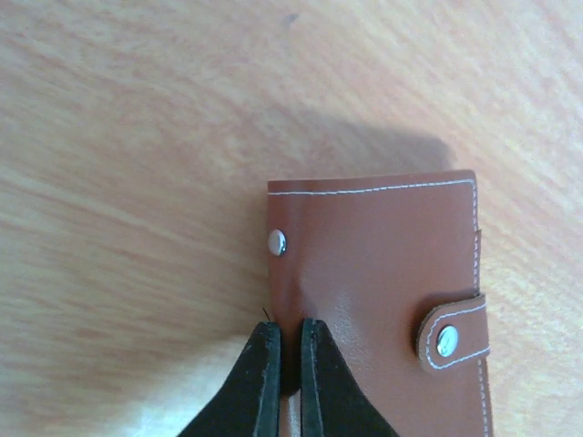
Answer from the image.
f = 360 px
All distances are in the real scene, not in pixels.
how far apart point (504, 403) and point (345, 212)
0.133 metres

What's the 3D distance point (530, 358) to point (477, 162)?
0.100 metres

What depth does the camera see point (504, 403) at?
0.160 metres

Please compare point (477, 162) and point (90, 113) and say which is nearer to the camera.
Point (90, 113)

Distance between point (90, 113) and point (418, 102) please
0.103 metres

